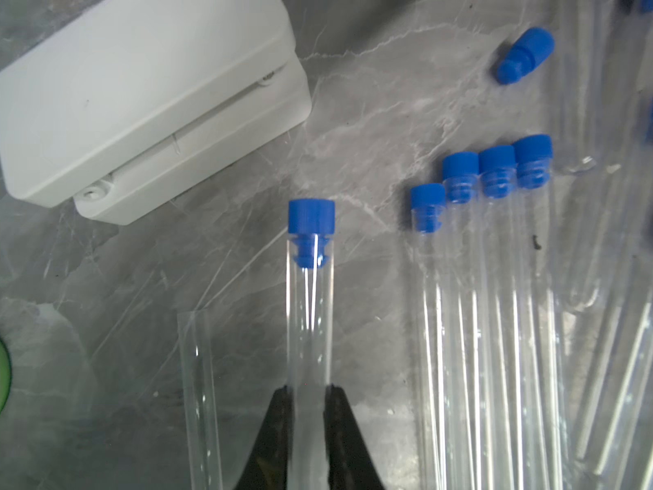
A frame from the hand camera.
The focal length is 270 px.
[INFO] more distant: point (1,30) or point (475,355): point (1,30)
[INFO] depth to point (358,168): 0.150 metres
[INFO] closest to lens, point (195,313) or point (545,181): point (545,181)
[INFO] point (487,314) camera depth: 0.133 metres
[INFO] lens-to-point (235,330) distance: 0.149 metres
